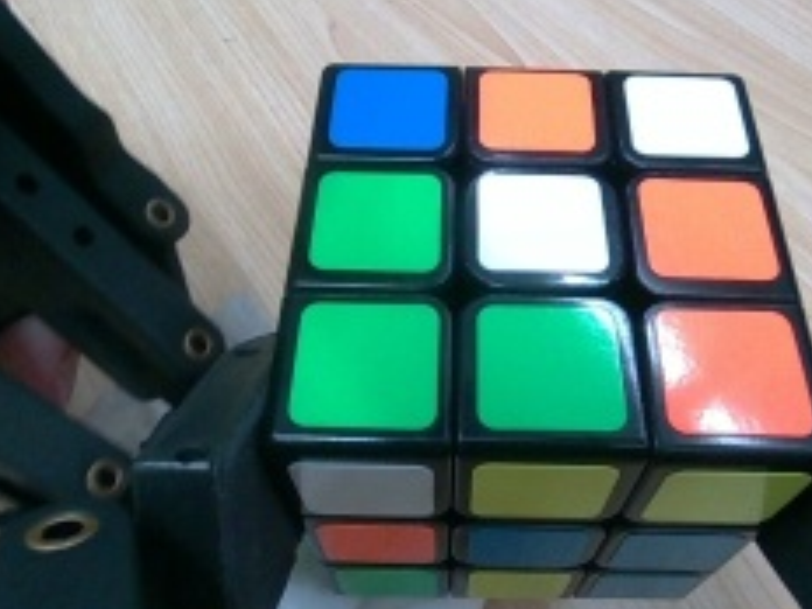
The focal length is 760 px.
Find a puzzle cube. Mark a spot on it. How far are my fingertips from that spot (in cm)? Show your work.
Where the fingertips would meet: pixel (507, 397), depth ≈ 11.2 cm
Puzzle cube: pixel (547, 432), depth ≈ 6.6 cm
Forward = object depth − fingertip depth = 6.6 − 11.2 = -4.6 cm
Right of the fingertips ≈ 0.0 cm
Down from the fingertips ≈ 0.0 cm
Total distance = √(forward² + right² + down²) = √((-4.6)² + 0.0² + 0.0²) = 4.6 cm
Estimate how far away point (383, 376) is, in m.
0.068
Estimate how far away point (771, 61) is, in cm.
30.5
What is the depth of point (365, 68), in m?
0.088
